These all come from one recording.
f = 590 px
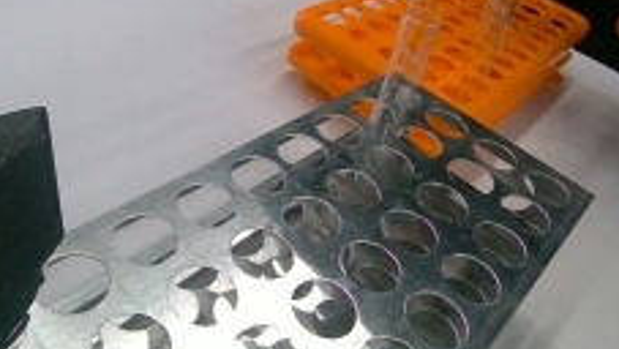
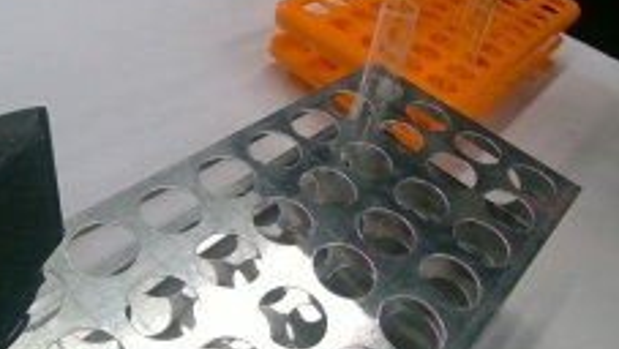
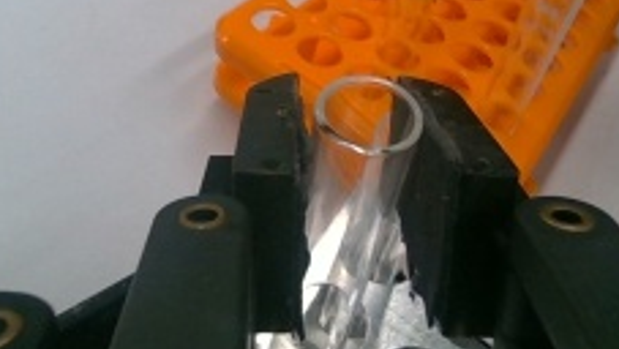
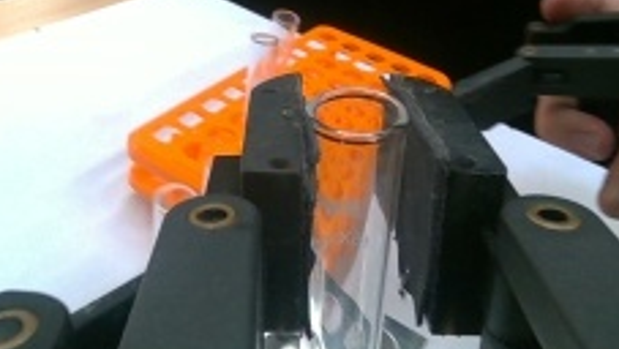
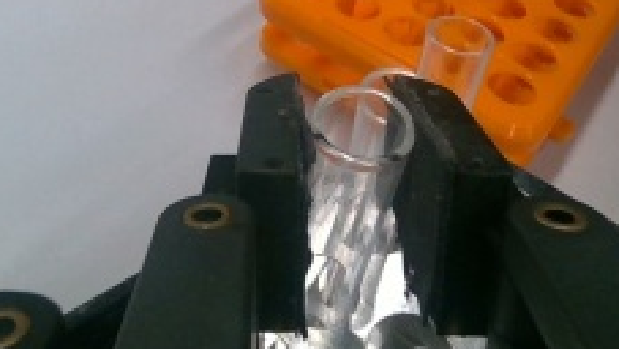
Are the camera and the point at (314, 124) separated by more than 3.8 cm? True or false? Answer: true
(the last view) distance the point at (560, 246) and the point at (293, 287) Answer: 3.6 cm
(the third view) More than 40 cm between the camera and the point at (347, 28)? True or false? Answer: false
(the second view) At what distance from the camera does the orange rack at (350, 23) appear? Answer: 34.7 cm
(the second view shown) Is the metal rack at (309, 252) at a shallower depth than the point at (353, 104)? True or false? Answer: true
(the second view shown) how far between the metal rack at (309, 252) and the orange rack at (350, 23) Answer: 20.6 cm
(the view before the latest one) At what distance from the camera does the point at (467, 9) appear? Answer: 106.3 cm
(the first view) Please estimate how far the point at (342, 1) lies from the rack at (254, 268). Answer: 25.3 cm
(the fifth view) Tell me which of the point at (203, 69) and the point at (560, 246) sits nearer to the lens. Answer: the point at (560, 246)
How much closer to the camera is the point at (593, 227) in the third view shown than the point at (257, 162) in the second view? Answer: 12.6 cm
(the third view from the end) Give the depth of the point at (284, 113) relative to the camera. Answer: 9.6 cm
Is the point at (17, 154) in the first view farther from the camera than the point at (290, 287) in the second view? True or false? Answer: false
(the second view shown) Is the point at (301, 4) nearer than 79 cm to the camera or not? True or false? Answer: true
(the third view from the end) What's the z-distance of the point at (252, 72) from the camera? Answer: 21.9 cm
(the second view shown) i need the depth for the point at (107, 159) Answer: 28.1 cm
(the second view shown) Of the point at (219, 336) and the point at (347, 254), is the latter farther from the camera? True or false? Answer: true
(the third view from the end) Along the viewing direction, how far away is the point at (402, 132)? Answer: 9.5 cm
